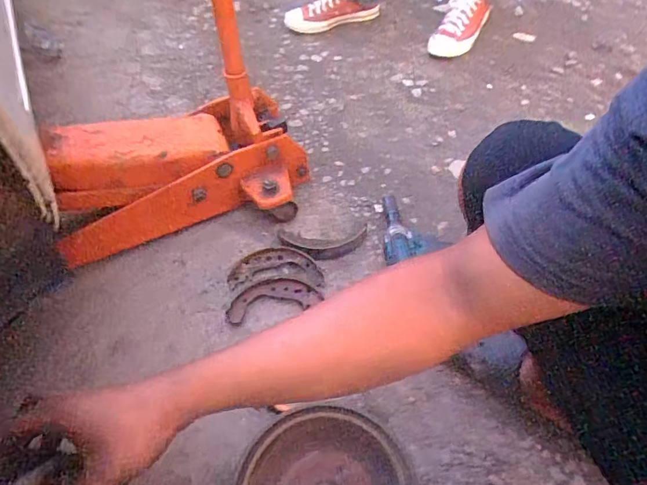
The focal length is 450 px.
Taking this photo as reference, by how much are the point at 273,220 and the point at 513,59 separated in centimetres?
75.4

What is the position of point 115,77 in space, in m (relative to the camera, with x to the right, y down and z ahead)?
(-0.542, -0.429, 1.167)

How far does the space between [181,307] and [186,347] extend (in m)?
0.082

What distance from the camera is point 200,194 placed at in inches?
33.77

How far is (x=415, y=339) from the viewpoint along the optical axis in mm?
347

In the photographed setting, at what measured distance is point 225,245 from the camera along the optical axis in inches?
34.61

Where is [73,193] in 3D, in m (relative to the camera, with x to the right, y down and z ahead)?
(-0.431, -0.085, 0.775)

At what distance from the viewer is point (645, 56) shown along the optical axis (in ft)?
3.481

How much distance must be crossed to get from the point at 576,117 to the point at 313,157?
0.591m

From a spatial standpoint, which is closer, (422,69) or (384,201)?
(384,201)

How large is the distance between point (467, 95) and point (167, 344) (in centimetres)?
87.2

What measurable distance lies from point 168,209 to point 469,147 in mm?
653

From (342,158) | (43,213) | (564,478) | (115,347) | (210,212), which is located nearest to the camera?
(43,213)

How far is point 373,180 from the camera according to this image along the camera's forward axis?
966mm

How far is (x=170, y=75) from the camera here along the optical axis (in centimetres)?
117.0

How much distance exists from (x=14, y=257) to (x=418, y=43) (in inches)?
43.05

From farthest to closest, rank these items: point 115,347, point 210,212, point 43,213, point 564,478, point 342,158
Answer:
point 342,158 > point 210,212 > point 115,347 > point 564,478 > point 43,213

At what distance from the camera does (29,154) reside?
0.437 meters

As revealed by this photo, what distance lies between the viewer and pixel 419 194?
3.021ft

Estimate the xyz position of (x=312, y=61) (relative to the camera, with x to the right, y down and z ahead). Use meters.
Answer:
(-0.031, -0.496, 1.228)

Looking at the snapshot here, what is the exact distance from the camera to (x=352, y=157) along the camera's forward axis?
101.5 cm

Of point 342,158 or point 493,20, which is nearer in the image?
point 342,158

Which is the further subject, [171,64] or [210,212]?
[171,64]
